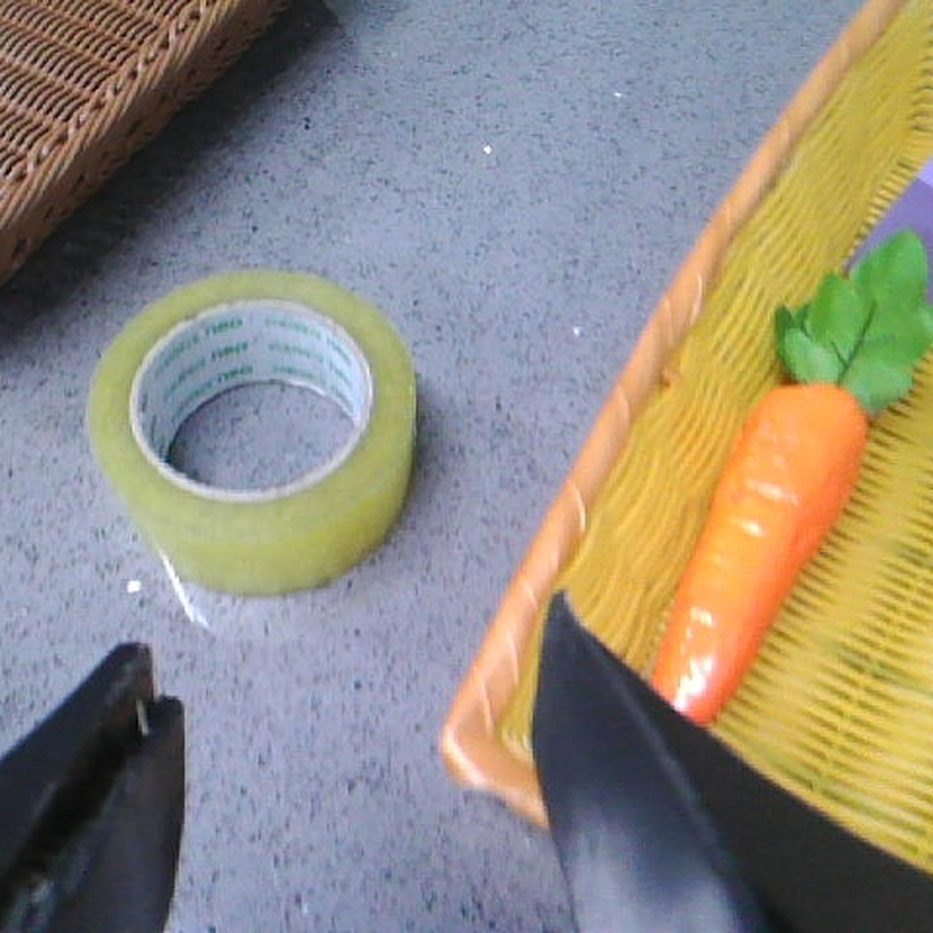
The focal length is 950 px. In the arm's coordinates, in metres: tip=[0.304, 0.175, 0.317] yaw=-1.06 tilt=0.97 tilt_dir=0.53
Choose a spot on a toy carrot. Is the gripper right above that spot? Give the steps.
Toy carrot: at (759, 514)
Going straight down, the gripper lands: below the image
Gap right in the image ≈ 0.123 m
Gap up in the image ≈ 0.112 m
Image right, in the arm's axes = (cos(yaw), sin(yaw)) = (cos(-1.06), sin(-1.06)) = (0.489, -0.872)
Image up, in the arm's axes = (-sin(yaw), cos(yaw)) = (0.872, 0.489)
Move = gap right × image right + gap up × image up = 0.123 × (0.489, -0.872) + 0.112 × (0.872, 0.489) = (0.158, -0.052) m
Goal = tip + move = (0.304, 0.175) + (0.158, -0.052) = (0.462, 0.123) m
Distance to move = √(0.158² + (-0.052)²) = 0.166 m
Lined up (within 0.02 m)? 0.166 ≥ 0.02, so no
